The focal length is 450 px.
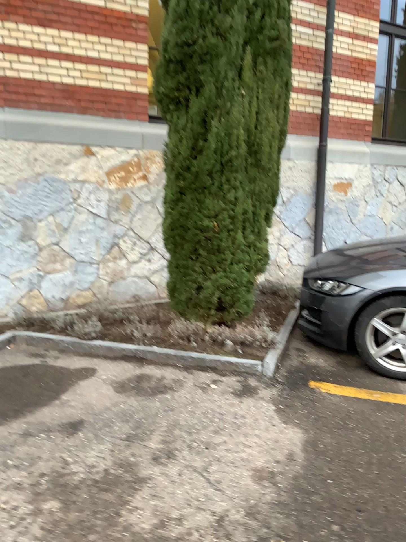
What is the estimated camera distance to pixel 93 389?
9.91 feet

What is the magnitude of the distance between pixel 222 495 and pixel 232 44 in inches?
116

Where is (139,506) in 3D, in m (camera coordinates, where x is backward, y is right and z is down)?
(-1.96, -0.27, 1.05)

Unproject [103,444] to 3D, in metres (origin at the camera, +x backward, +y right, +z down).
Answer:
(-2.39, -0.52, 0.95)

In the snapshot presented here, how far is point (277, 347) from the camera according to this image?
340 centimetres

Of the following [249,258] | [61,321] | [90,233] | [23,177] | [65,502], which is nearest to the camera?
[65,502]

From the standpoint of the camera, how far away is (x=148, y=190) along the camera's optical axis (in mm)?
4973

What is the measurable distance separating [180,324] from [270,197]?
4.29ft

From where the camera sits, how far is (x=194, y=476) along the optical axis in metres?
2.16

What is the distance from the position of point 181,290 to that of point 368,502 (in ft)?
6.94

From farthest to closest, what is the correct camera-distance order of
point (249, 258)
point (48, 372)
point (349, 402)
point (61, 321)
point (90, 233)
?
point (90, 233) > point (61, 321) > point (249, 258) > point (48, 372) > point (349, 402)

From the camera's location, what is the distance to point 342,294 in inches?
133

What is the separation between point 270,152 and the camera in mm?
3625

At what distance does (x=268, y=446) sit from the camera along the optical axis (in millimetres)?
2398

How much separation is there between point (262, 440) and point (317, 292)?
1431 mm

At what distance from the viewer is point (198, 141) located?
11.3 ft

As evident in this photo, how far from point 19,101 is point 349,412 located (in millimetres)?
3884

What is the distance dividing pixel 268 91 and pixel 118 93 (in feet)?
6.18

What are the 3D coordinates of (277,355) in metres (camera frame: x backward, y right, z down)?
(-3.35, 0.56, 0.67)

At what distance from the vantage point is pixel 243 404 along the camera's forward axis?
9.37 ft

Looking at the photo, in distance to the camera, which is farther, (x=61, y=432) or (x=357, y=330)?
(x=357, y=330)

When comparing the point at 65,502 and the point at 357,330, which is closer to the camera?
the point at 65,502

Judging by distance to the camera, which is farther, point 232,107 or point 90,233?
point 90,233
